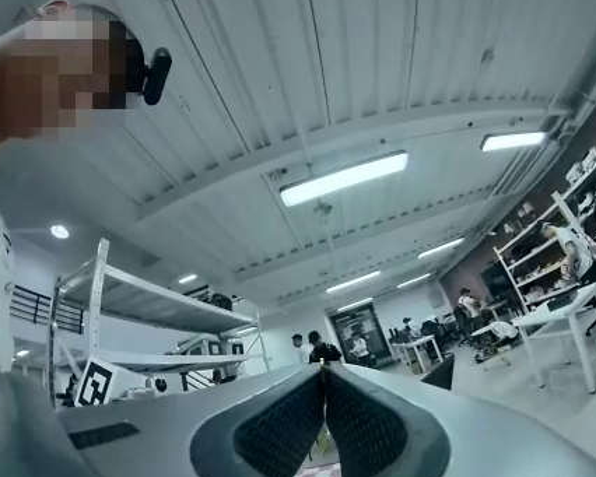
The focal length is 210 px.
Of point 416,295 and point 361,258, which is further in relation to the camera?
point 416,295

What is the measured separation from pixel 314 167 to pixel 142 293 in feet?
5.944

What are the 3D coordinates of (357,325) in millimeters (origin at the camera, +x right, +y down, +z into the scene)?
(1409, 2088, 4665)

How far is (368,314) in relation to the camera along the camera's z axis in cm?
473.7

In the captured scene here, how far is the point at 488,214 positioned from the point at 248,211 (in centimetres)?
513.1

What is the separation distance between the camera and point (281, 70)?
130.5 centimetres

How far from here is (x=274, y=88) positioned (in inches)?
55.39

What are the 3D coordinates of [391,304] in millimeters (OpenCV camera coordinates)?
(2320, 1639, 4789)

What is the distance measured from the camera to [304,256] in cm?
337.7

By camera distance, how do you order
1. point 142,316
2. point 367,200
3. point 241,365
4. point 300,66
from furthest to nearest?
point 367,200
point 241,365
point 142,316
point 300,66

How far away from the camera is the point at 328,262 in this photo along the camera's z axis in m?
3.918

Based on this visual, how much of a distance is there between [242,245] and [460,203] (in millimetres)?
3752

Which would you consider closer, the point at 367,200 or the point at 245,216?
the point at 245,216

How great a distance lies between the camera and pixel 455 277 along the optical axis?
4.820 metres

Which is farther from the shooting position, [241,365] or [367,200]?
[367,200]

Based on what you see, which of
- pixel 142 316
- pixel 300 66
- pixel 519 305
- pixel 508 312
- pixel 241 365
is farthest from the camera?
pixel 508 312

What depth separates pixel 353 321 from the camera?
4.727 metres

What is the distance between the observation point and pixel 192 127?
1495 millimetres

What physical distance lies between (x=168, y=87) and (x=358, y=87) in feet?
4.554

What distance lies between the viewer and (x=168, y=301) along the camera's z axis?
1352mm

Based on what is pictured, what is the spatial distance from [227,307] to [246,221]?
3.336 ft

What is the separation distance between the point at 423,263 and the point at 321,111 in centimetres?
434.5

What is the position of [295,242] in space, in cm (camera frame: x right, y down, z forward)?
(-3.4, 6.3, 322.6)
